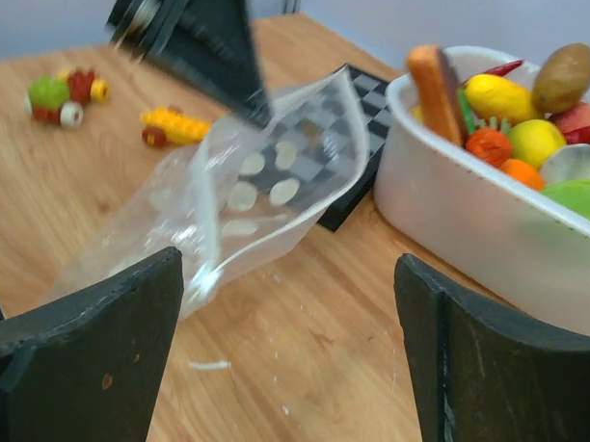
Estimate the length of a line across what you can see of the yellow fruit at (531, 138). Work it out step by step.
Actual span ~ 4.7 cm
Edges: (519, 124), (547, 157)
Span in pixels = sqrt((547 - 519)**2 + (157 - 124)**2) = 43 px
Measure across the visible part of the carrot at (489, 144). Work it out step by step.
Actual span ~ 3.9 cm
Edges: (470, 135), (510, 155)
Span in pixels = sqrt((510 - 470)**2 + (155 - 135)**2) = 45 px
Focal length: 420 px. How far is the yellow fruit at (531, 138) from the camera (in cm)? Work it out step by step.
Distance = focal length * actual span / span in pixels = 420 * 4.7 / 43 = 45.9 cm
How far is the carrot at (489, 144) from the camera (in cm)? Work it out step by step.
Distance = focal length * actual span / span in pixels = 420 * 3.9 / 45 = 36.4 cm
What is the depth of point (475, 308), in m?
0.089
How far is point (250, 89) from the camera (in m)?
0.244
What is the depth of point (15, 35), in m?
0.613
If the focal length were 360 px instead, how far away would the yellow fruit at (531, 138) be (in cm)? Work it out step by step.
Distance = focal length * actual span / span in pixels = 360 * 4.7 / 43 = 39.3 cm
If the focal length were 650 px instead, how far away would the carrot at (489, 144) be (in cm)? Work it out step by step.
Distance = focal length * actual span / span in pixels = 650 * 3.9 / 45 = 56.3 cm
